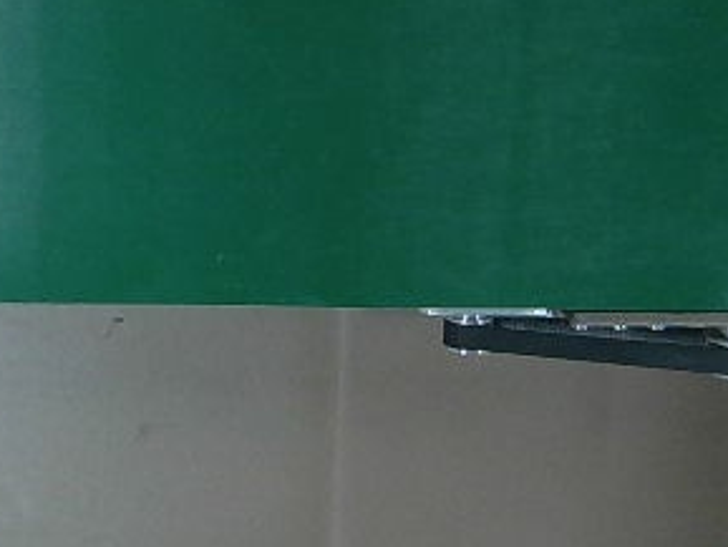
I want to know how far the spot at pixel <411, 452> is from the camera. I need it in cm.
53.3 cm.

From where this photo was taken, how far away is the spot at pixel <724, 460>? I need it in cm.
54.3 cm.

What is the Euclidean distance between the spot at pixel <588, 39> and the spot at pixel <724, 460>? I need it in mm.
221 mm.

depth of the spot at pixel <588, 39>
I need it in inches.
16.5 in.

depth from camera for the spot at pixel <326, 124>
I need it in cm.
42.0 cm.

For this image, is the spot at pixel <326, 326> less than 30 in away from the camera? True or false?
True.

